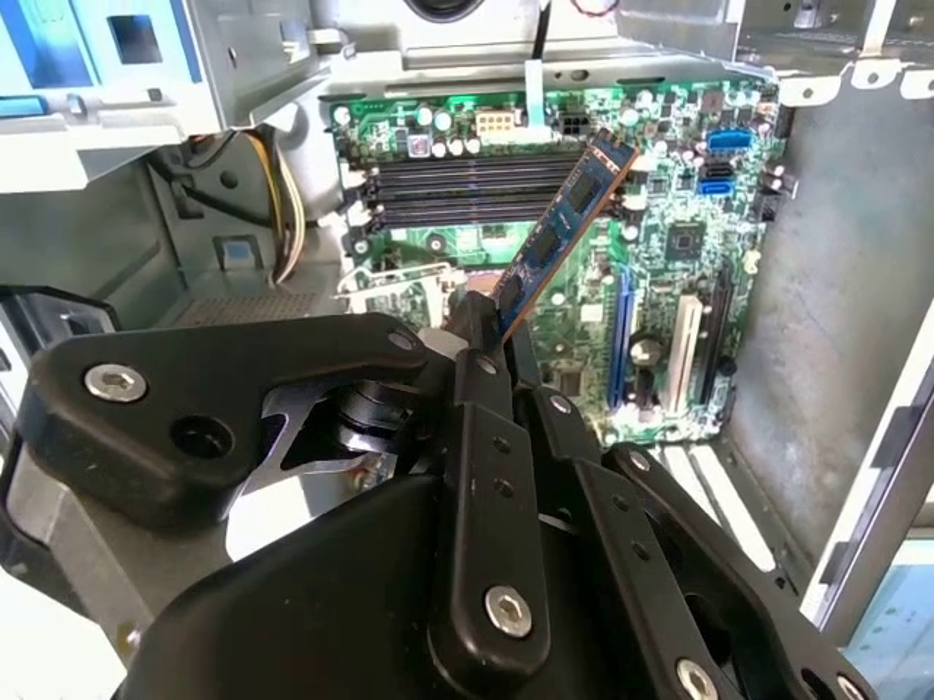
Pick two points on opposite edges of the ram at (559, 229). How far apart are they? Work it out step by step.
Physical span ≈ 4.8 cm
Edge pixels: (499, 317), (615, 149)
Span in pixels = √((615 − 499)² + (317 − 149)²) = 204 px
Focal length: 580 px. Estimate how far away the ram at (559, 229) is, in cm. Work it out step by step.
Depth = focal length × physical span ÷ span in pixels = 580 × 4.8 ÷ 204 = 13.6 cm
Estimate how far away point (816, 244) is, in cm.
29.7
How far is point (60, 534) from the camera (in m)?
0.069
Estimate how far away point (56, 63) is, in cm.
15.1
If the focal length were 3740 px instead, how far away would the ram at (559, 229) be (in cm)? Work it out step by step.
Depth = focal length × physical span ÷ span in pixels = 3740 × 4.8 ÷ 204 = 88.0 cm
